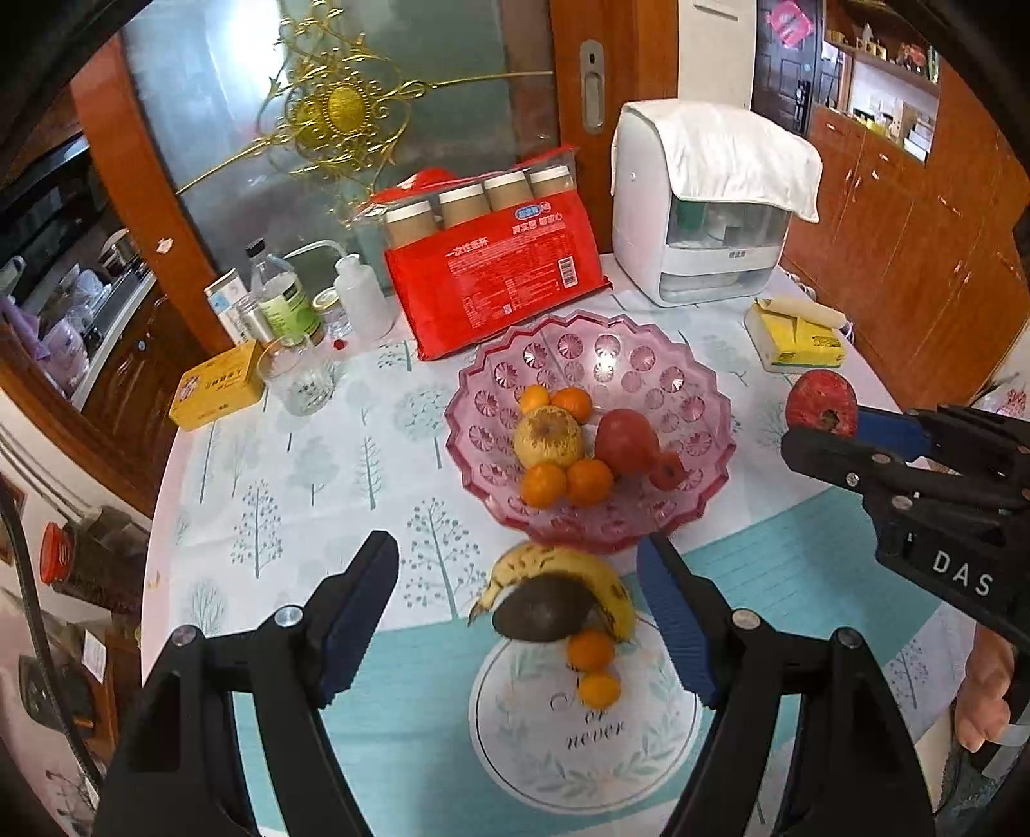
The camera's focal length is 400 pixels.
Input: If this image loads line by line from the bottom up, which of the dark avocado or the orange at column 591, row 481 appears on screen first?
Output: the dark avocado
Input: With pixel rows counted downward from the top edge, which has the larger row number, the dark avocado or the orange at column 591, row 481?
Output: the dark avocado
